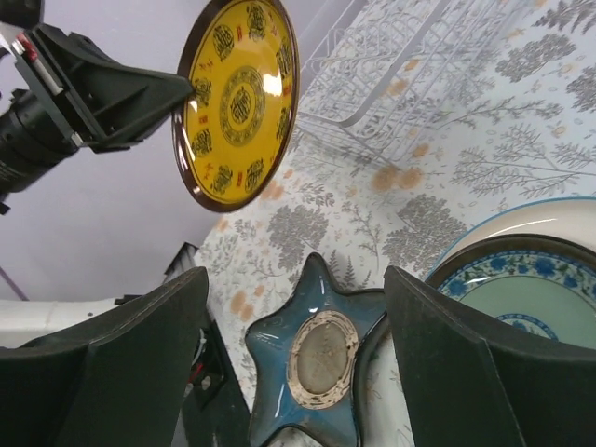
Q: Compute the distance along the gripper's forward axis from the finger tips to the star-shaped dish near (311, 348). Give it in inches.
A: ~3.2 inches
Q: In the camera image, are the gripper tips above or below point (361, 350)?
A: above
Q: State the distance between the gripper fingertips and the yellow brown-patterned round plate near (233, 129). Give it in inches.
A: ~6.1 inches
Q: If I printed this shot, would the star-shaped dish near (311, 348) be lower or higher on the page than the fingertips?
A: lower
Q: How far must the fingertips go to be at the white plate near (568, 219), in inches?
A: ~9.0 inches
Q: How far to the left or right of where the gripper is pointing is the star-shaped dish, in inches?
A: 0.6 inches right
